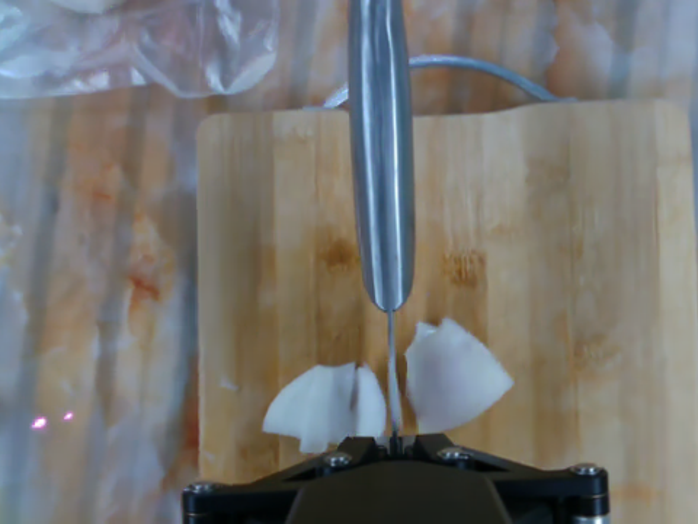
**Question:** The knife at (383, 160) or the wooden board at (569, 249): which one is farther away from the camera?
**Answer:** wooden board

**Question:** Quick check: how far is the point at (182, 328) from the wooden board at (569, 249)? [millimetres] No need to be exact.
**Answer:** 193

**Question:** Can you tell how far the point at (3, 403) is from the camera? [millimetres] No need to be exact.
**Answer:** 347

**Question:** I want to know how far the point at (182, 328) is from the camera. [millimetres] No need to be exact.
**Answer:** 337

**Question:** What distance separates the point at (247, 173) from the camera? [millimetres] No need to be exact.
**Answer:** 320

